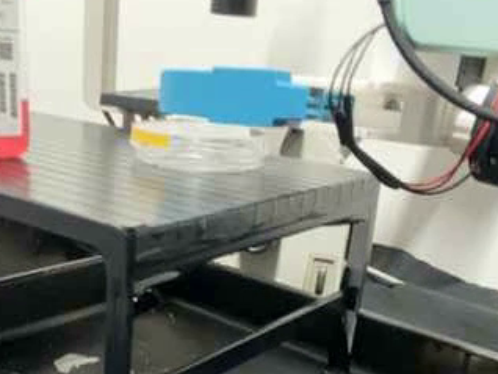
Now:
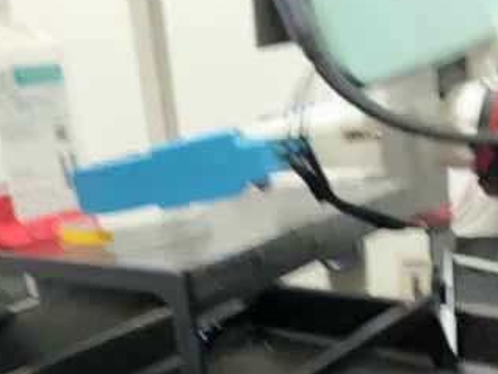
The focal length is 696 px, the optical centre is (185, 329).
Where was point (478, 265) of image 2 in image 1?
[376, 273]
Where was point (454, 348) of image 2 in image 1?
[350, 349]
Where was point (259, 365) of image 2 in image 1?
[161, 333]
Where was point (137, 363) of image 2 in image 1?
[37, 310]
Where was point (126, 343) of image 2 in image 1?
[29, 287]
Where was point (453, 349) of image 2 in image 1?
[348, 350]
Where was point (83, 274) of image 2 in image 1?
[12, 208]
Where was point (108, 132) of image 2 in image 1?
[36, 61]
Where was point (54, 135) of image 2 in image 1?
out of view
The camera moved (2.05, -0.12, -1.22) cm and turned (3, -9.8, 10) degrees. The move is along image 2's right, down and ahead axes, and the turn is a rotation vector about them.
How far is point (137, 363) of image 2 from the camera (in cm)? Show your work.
Match in image 1: (37, 310)
Lens distortion: small
With the camera's turn undone = (37, 310) rotated by (-3, 9.8, -10) degrees = (160, 362)
Shift in x = 160 − 137 = 23 px
Pixels from centre = 160 − 185 = -25 px
Depth = (focal length × move right − pixels from centre × move ahead) ÷ shift = (696 × 2.05 − (-25) × (-1.22)) ÷ 23 = (1426.8 − 30.5) ÷ 23 = 1396.3 ÷ 23 = 60.7 cm
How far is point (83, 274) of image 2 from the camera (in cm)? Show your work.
Match in image 1: (12, 208)
Lens distortion: small
With the camera's turn undone = (12, 208) rotated by (-3, 9.8, -10) degrees = (120, 269)
Shift in x = 120 − 83 = 37 px
Pixels from centre = 120 − 185 = -65 px
Depth = (focal length × move right − pixels from centre × move ahead) ÷ shift = (696 × 2.05 − (-65) × (-1.22)) ÷ 37 = (1426.8 − 79.3) ÷ 37 = 1347.5 ÷ 37 = 36.4 cm
